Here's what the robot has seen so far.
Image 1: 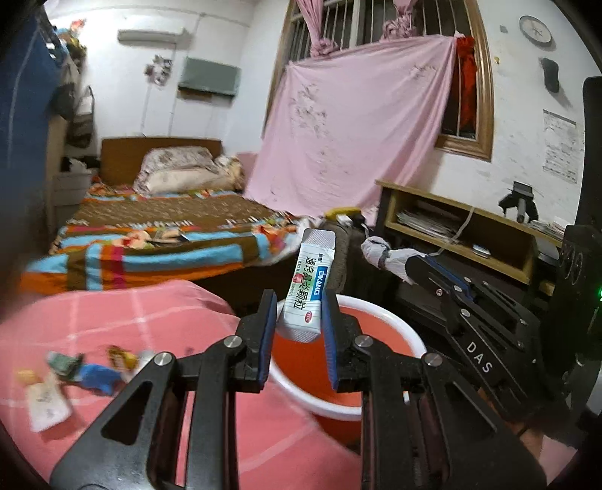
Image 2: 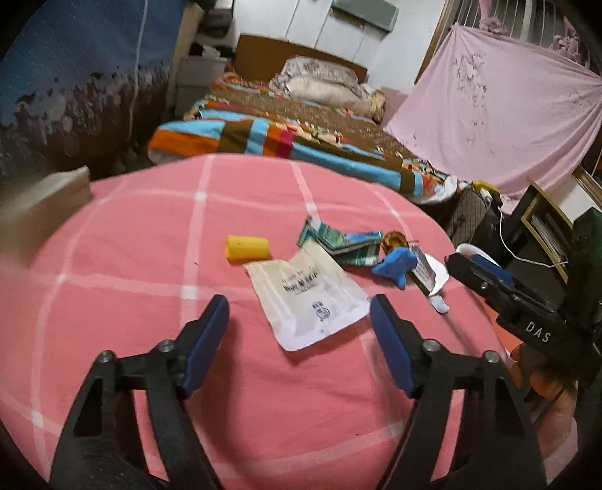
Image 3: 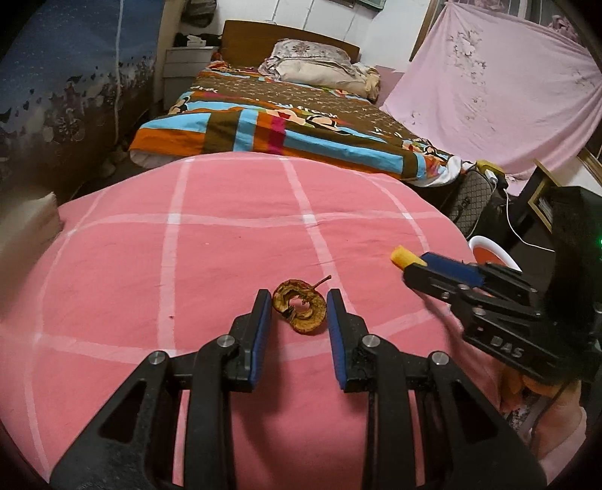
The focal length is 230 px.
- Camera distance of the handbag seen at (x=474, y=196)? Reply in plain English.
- Measured from the camera, the handbag seen at (x=474, y=196) is 28.1 inches away.
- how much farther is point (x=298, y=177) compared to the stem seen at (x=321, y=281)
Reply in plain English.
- Compared with the stem seen at (x=321, y=281), point (x=298, y=177) is farther from the lens by 3.0 inches.
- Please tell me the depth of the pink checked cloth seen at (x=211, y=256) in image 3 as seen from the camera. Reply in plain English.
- From where the picture was taken, the pink checked cloth seen at (x=211, y=256) in image 3 is about 5.5 inches away.
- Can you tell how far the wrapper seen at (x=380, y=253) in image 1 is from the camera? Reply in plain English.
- The camera sees the wrapper seen at (x=380, y=253) in image 1 at a depth of 7.1 inches.
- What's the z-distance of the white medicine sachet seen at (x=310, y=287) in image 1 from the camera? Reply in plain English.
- The camera sees the white medicine sachet seen at (x=310, y=287) in image 1 at a depth of 5.0 inches.
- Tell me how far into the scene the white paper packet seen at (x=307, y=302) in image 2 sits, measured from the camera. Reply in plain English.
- The z-distance from the camera to the white paper packet seen at (x=307, y=302) in image 2 is 5.2 inches.
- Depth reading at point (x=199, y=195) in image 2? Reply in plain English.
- The camera sees point (x=199, y=195) in image 2 at a depth of 7.6 inches.
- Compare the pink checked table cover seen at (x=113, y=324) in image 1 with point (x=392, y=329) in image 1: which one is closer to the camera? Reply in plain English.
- Of the pink checked table cover seen at (x=113, y=324) in image 1 and point (x=392, y=329) in image 1, the lower depth value goes to the pink checked table cover seen at (x=113, y=324) in image 1.
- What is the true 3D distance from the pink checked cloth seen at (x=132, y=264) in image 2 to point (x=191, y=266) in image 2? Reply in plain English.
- The distance separating the pink checked cloth seen at (x=132, y=264) in image 2 and point (x=191, y=266) in image 2 is roughly 1.7 inches.
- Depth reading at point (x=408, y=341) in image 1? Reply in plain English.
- The camera sees point (x=408, y=341) in image 1 at a depth of 13.7 inches.
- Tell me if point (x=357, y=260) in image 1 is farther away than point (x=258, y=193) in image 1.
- no
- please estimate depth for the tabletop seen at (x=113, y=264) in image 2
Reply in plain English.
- By my estimate, the tabletop seen at (x=113, y=264) in image 2 is 4.6 inches from the camera.
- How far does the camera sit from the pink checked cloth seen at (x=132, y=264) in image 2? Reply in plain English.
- Measured from the camera, the pink checked cloth seen at (x=132, y=264) in image 2 is 4.9 inches away.
